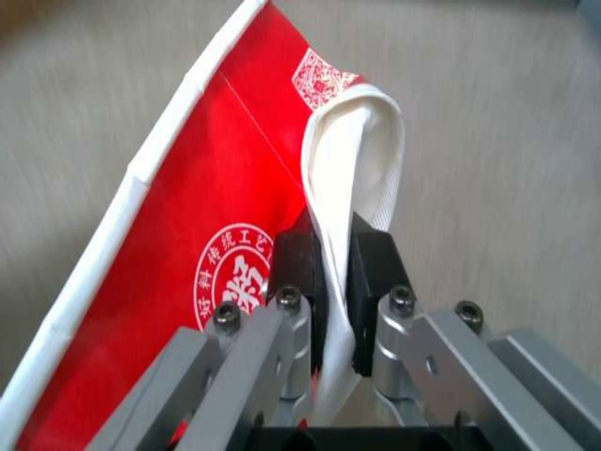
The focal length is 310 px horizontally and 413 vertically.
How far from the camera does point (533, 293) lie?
1.031 feet

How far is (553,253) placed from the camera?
33.9cm

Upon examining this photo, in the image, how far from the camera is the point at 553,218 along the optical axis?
0.360 metres

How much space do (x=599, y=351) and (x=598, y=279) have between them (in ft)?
0.241

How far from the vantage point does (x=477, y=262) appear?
0.332 meters

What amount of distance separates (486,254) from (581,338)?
97 mm

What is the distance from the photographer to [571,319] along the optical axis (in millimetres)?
296

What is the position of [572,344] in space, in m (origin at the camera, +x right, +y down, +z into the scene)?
(0.257, 0.082, 0.282)

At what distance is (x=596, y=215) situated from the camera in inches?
14.42

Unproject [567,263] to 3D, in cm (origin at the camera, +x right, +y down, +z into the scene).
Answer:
(29.7, 2.9, 33.2)

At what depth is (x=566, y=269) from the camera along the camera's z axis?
0.329 metres

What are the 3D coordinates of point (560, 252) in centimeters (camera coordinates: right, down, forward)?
(29.6, 2.0, 34.0)

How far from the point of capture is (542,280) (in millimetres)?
322

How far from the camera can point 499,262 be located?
332 mm
